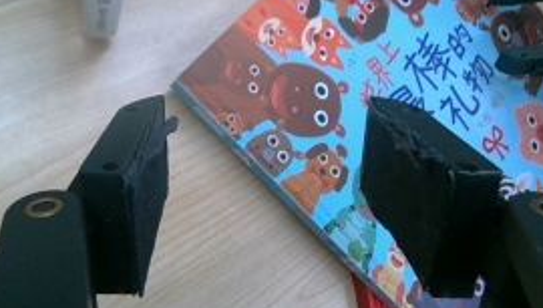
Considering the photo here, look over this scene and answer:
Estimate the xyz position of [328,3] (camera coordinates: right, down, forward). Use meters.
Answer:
(0.034, -0.090, 0.260)

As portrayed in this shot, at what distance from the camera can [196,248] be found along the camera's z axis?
221 mm

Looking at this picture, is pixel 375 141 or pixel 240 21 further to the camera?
pixel 240 21

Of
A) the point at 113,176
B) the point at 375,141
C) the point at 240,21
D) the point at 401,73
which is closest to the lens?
the point at 113,176

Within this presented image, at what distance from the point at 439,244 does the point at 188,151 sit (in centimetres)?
16.5

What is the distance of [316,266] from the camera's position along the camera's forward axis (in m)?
0.25

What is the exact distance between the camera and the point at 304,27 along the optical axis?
0.25m

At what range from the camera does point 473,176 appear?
0.07m

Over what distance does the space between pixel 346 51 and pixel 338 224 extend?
0.10 metres

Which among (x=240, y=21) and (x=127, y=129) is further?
(x=240, y=21)

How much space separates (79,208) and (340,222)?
0.612 feet

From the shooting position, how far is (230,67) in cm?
22.2

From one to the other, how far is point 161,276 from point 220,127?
78mm

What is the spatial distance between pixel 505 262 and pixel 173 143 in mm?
174

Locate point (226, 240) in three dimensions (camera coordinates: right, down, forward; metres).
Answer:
(-0.024, 0.045, 0.230)

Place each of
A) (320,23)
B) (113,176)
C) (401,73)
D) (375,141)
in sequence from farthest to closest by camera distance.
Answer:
(401,73) → (320,23) → (375,141) → (113,176)

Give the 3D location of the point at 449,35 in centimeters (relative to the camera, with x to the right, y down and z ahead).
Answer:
(11.9, -8.1, 30.4)

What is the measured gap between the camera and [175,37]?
23.3 cm

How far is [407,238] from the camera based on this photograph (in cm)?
8.9

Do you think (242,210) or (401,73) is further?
(401,73)

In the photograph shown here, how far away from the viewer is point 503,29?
0.33 metres

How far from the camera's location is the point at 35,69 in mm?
196
